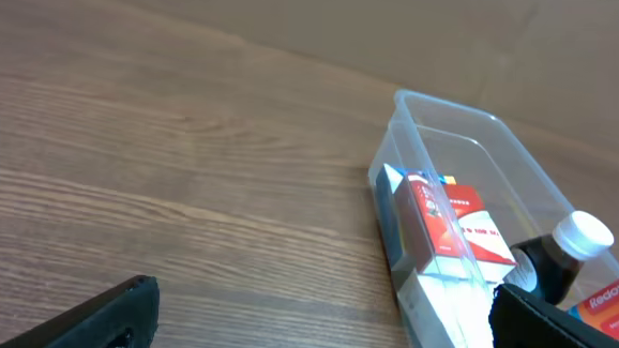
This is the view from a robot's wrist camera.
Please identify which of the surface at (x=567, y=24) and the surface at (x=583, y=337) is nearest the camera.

surface at (x=583, y=337)

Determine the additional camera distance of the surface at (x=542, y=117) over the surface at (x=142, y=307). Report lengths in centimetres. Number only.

57.2

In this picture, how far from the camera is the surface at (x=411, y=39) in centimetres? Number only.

57.4

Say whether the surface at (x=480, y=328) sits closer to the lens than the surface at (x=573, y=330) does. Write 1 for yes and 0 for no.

0

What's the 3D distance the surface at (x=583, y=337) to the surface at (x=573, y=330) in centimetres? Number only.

0.3

